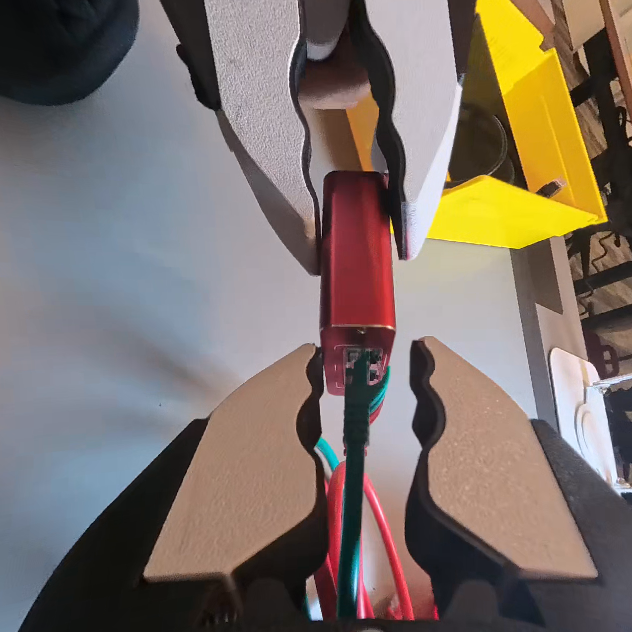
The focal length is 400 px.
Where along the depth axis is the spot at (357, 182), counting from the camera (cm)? 14.4 cm.
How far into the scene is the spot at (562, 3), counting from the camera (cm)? 469.8 cm.
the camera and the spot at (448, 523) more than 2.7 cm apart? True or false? True.
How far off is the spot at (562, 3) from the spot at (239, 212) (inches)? 246.5 in.
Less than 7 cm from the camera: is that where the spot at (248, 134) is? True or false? False.
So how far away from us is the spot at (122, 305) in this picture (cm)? 21.3 cm.
